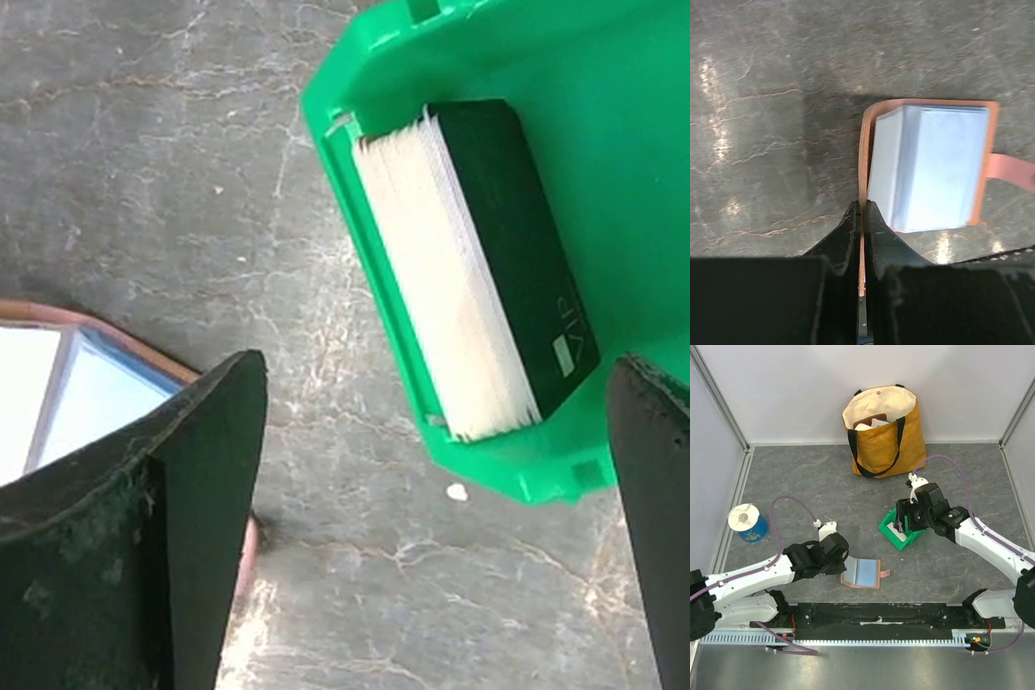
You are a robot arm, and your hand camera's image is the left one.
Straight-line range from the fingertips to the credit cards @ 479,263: 2.4 in.
